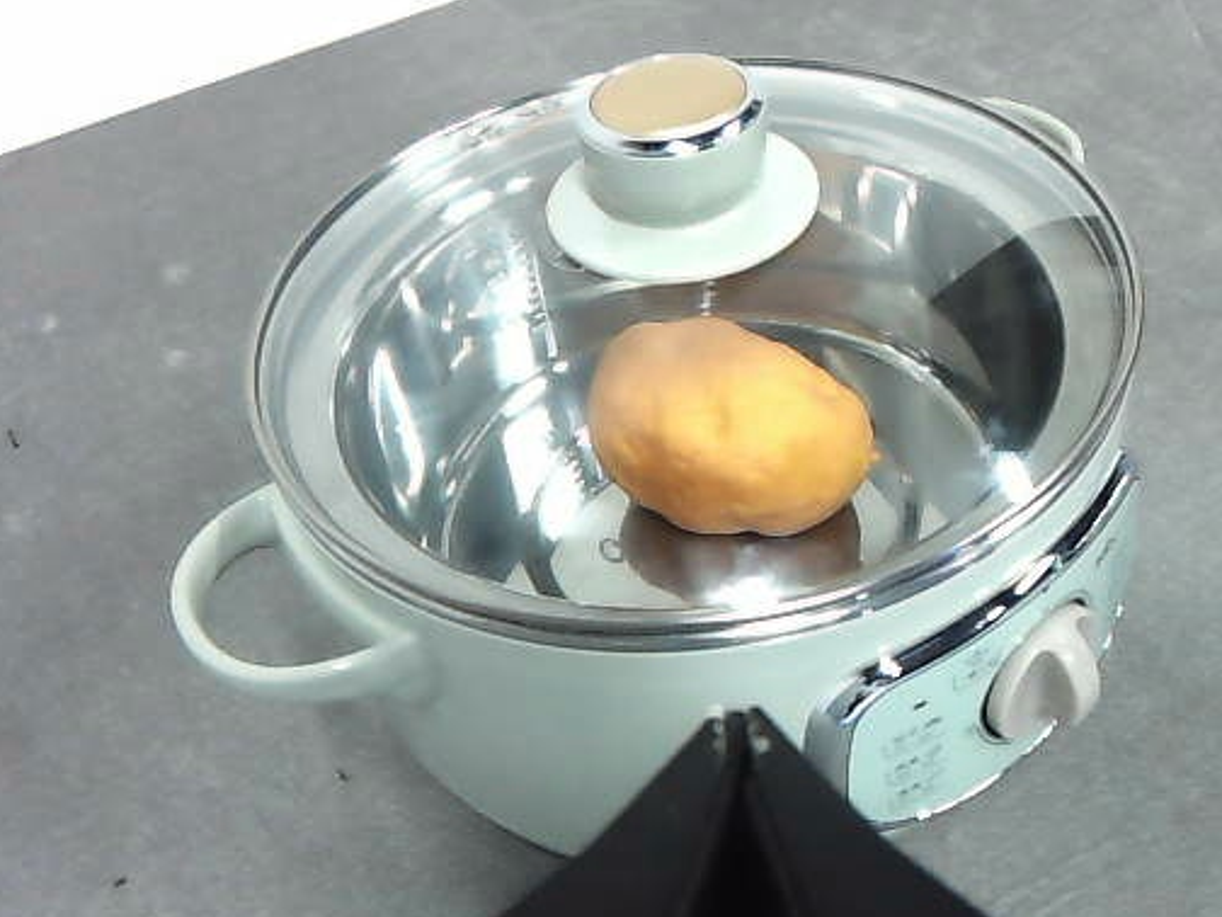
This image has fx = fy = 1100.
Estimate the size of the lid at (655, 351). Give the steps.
Real size ≈ 22.7 cm
Edge pixels: (255, 351), (1133, 351)
Size in the image = 1133 - 255 = 878 px
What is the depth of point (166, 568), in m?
0.439
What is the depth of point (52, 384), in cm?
51.9
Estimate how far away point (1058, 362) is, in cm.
27.6
